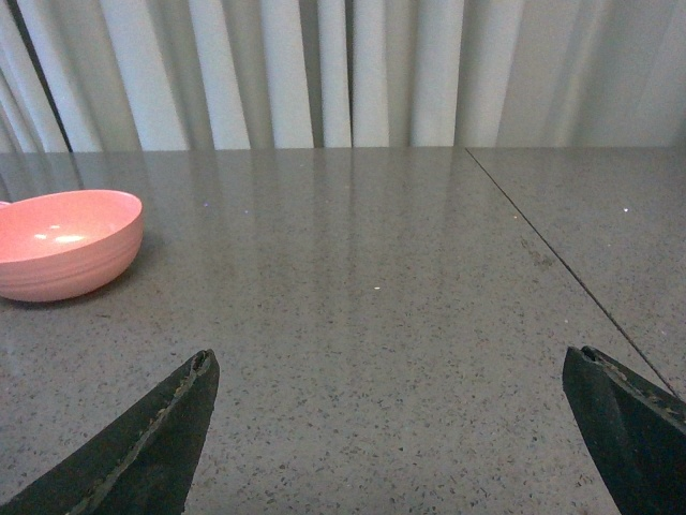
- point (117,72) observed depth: 26.2 in
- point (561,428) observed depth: 9.0 in
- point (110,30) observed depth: 24.3 in
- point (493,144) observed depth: 28.8 in
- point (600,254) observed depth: 15.5 in
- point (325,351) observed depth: 11.2 in
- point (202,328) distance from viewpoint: 12.1 in
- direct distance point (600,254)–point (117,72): 28.2 in
